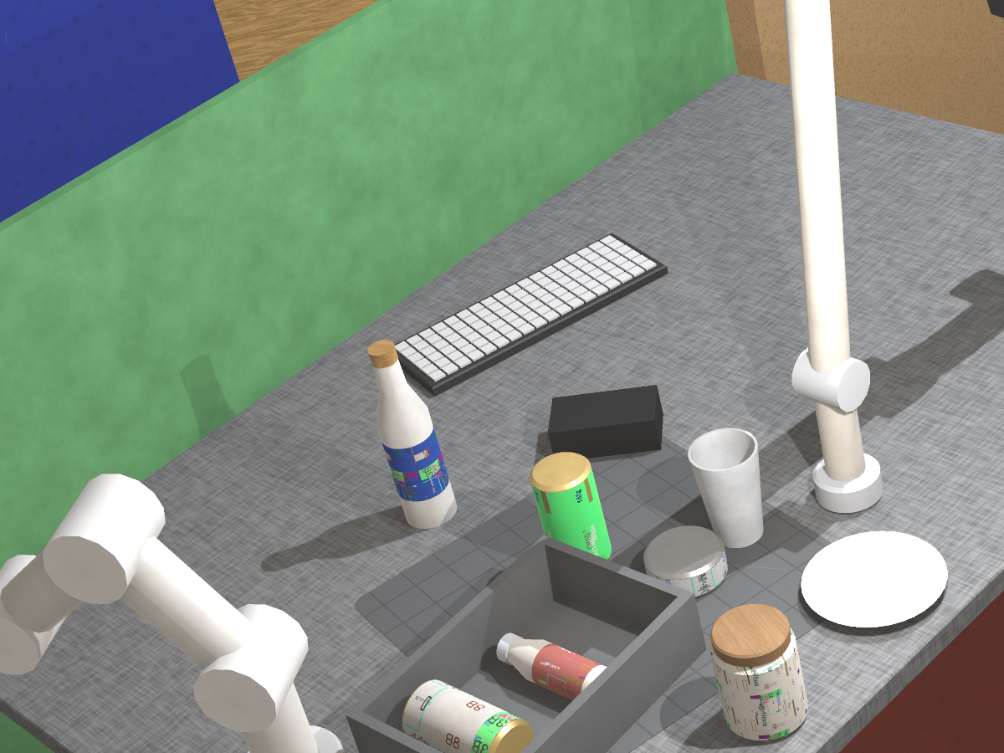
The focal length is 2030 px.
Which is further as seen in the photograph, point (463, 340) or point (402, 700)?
point (463, 340)

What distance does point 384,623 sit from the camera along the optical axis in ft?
7.170

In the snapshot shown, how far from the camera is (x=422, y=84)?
2652 mm

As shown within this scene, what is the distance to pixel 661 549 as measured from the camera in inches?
83.81

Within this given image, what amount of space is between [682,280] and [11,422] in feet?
2.825

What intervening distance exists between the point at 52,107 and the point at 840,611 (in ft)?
4.770

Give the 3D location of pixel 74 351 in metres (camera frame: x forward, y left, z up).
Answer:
(2.397, 0.504, 0.029)

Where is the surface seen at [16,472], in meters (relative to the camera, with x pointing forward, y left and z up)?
(2.387, 0.570, -0.113)

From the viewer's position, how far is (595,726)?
1.929m

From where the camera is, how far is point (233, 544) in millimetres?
2366

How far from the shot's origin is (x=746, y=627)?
188.9 centimetres

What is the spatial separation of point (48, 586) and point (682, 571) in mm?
639

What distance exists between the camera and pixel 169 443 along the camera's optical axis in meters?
2.531

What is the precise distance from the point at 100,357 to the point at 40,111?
0.614m

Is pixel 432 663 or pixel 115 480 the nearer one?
pixel 115 480

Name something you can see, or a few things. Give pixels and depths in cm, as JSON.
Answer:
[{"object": "box", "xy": [607, 422], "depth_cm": 232.1}, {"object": "plate", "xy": [874, 579], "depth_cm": 206.3}]

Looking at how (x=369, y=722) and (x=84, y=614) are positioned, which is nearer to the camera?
(x=369, y=722)

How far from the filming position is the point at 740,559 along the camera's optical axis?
2.142 m
